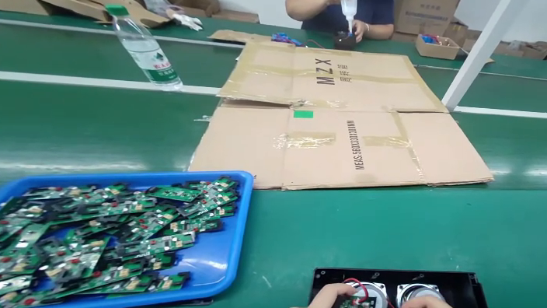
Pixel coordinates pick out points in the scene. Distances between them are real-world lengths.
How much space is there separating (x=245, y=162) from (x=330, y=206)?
21.6 centimetres

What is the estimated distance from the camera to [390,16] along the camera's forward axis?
4.016 feet

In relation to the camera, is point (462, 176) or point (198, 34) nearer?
point (462, 176)

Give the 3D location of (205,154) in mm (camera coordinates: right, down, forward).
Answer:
(-124, 2, 597)

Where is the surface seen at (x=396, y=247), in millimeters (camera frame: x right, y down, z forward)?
(195, 209, 364)

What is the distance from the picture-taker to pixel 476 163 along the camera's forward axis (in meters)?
0.460

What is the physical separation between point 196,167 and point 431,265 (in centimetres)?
49.2

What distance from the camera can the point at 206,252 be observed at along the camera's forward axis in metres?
0.428

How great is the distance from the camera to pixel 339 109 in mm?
679

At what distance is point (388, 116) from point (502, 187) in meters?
0.391

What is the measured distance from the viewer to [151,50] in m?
0.743

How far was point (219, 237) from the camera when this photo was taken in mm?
440

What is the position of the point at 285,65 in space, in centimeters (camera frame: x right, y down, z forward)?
(4.7, -39.6, 91.1)

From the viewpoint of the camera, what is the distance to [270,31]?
1.315 metres

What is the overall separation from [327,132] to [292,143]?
93 millimetres

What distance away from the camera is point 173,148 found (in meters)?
0.678

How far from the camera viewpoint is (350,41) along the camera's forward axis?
1.016m

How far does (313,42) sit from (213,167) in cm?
86.2

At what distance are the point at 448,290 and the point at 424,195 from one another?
226 millimetres
